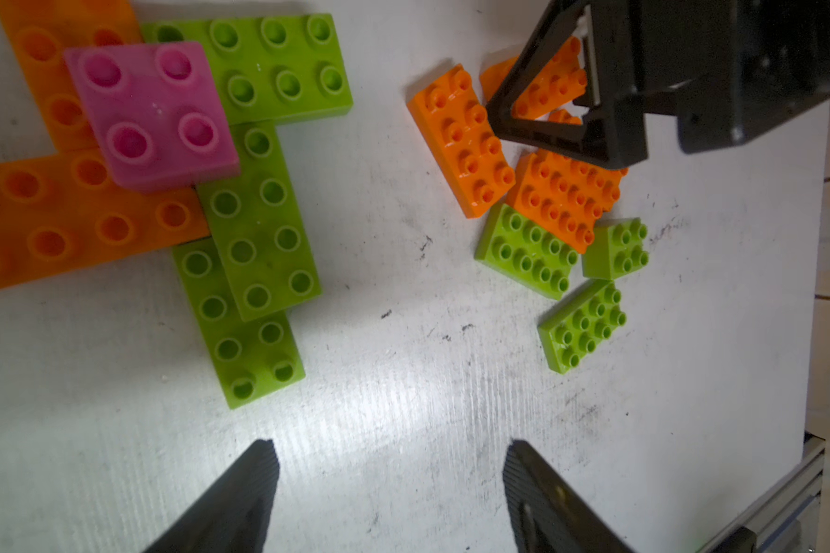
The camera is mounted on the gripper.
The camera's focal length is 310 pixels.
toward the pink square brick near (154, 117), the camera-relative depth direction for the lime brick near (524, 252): closer
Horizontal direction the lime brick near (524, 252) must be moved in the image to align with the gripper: left.
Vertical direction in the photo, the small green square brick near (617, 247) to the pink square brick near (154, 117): up.
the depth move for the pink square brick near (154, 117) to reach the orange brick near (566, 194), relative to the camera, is farther
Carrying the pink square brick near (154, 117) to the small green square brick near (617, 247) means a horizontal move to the right in the frame.
